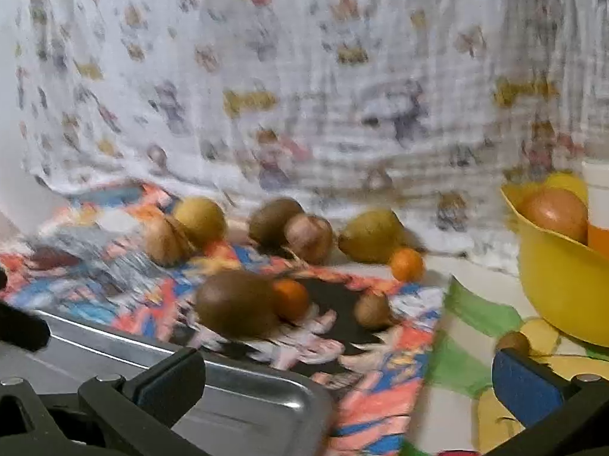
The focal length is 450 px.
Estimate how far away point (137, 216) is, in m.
0.529
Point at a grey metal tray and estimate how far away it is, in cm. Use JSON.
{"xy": [259, 418], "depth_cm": 26.1}
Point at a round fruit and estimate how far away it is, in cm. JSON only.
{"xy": [291, 300], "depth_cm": 35.8}
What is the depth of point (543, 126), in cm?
41.5
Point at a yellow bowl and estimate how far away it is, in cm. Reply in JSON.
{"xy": [603, 302], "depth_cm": 28.6}
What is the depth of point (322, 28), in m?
0.438
